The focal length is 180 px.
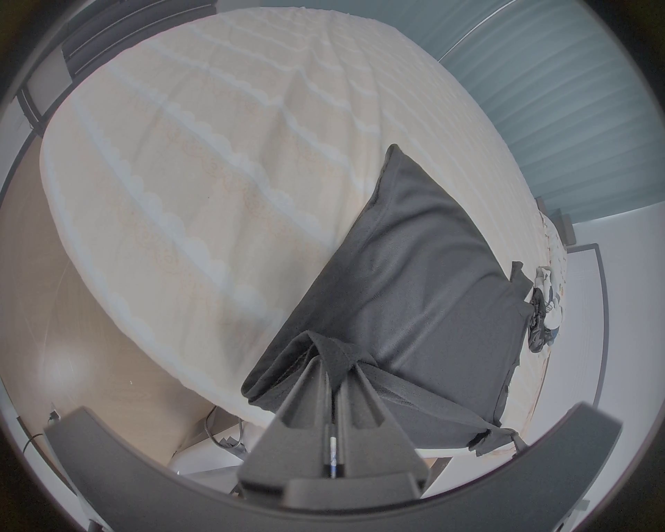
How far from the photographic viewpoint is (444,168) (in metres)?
0.249

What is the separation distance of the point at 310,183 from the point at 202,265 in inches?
4.45

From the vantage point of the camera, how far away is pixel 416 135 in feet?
0.763

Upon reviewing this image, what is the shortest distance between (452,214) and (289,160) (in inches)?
8.79

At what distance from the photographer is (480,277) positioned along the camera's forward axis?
238 millimetres

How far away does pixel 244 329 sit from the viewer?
0.391 feet

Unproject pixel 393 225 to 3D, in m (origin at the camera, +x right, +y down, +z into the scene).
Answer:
(0.062, -0.041, 0.173)

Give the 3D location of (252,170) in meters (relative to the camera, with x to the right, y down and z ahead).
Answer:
(-0.067, -0.080, 0.132)

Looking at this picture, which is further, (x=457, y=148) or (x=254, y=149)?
(x=457, y=148)

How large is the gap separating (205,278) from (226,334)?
0.042 meters

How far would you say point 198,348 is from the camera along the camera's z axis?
0.105 m

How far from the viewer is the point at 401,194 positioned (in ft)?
0.589

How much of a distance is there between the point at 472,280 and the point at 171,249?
351 millimetres

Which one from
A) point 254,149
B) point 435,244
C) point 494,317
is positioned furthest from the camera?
point 494,317

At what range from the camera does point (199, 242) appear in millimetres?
112

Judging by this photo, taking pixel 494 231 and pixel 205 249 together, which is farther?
pixel 494 231

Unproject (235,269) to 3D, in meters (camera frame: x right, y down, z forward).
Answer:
(-0.071, 0.003, 0.121)

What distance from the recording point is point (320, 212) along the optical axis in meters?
0.154

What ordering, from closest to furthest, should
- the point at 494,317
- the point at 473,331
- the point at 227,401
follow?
the point at 227,401 < the point at 473,331 < the point at 494,317

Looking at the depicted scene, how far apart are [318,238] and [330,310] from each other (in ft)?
0.201

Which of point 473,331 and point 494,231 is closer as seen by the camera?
point 473,331

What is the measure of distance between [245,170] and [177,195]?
0.191 ft

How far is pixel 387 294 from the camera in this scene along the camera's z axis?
16.2 centimetres
